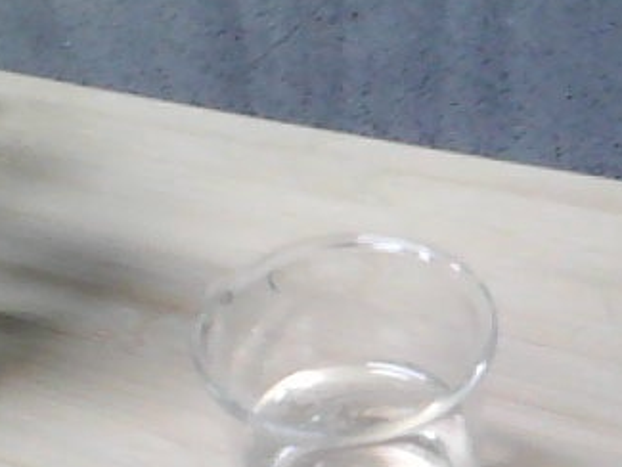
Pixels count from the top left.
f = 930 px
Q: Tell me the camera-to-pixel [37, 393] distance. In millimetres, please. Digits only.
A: 230
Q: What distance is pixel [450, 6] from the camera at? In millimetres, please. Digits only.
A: 433
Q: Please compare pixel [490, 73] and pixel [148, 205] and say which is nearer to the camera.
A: pixel [148, 205]
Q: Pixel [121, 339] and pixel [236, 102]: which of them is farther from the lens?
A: pixel [236, 102]
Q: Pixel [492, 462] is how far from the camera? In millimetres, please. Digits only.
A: 196
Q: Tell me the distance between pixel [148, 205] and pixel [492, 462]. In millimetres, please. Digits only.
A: 143
